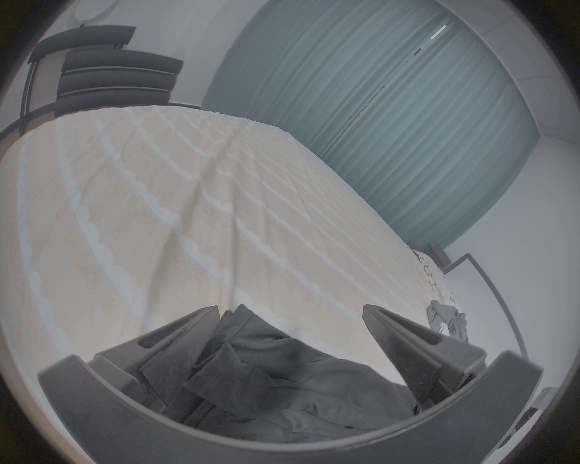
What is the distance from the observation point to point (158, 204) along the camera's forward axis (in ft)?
0.49

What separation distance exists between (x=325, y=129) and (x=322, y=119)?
0.331ft

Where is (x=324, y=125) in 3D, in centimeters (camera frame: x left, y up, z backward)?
(-32.2, 97.3, -124.7)

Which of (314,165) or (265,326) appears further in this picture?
(314,165)

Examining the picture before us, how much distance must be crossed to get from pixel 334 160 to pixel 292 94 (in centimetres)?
76.3

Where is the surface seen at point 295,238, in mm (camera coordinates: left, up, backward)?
(-11, -11, -267)

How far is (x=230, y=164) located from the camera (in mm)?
293

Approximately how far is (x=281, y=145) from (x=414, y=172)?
130.0 centimetres

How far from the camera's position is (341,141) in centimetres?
126.7

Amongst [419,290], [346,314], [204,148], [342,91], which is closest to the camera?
[346,314]

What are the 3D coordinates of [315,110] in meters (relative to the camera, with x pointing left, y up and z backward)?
(-0.240, 1.120, -1.204)

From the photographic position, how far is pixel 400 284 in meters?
0.46

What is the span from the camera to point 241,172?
0.30 meters

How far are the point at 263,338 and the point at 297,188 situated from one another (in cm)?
37.3

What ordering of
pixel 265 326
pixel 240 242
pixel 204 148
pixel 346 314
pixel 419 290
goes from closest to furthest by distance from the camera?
pixel 265 326, pixel 240 242, pixel 346 314, pixel 204 148, pixel 419 290

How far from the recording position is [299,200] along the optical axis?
1.234 ft

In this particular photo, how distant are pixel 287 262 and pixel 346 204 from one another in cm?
52.3

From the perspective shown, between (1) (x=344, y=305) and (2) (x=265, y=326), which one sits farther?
(1) (x=344, y=305)

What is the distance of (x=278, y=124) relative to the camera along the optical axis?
1.38 meters

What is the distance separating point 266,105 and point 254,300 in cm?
179.8

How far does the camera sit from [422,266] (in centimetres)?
107.6

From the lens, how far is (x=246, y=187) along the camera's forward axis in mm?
276

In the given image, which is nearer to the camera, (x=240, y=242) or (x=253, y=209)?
(x=240, y=242)
